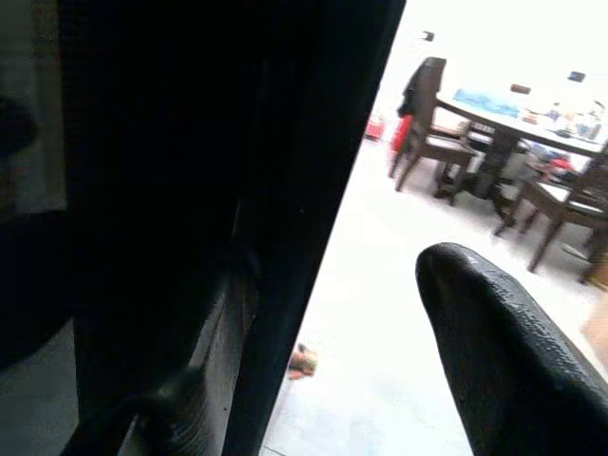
quick check: pixel (208,272) or pixel (278,239) closer to cam? Pixel (208,272), it seems.
Pixel (534,308) — depth? Round it. Estimated at 7 cm.
Give me the depth of pixel (183,303). Round it. Somewhere near 7 cm.
How far apart, point to point, are pixel (208,272) and pixel (183,303)? Round it. About 1 cm.
Estimate the distance that separates pixel (294,140) and pixel (534,308). Round it. They're about 6 cm apart.
distance from camera to pixel (158,341)? Round it. Depth: 6 cm.
Give an estimate of the distance between pixel (158,341) and pixel (272,294). Round it. Around 4 cm.
